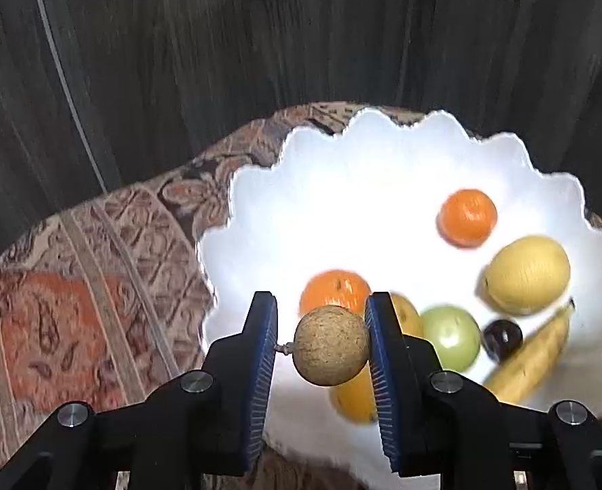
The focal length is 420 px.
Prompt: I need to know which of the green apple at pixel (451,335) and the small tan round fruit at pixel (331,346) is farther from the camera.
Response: green apple

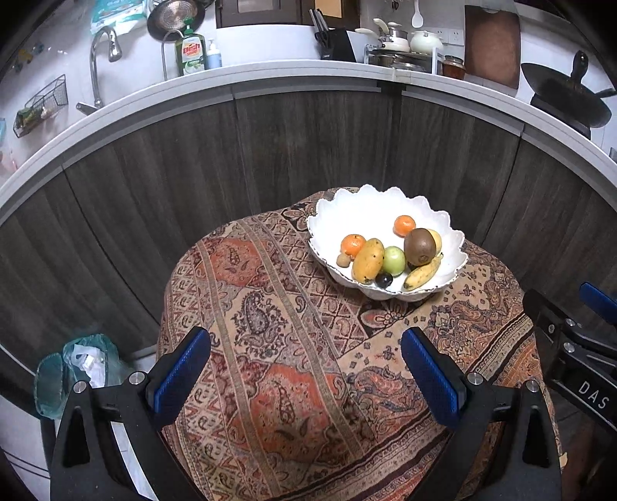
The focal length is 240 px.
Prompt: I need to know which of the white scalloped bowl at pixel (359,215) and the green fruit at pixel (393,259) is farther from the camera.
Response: white scalloped bowl

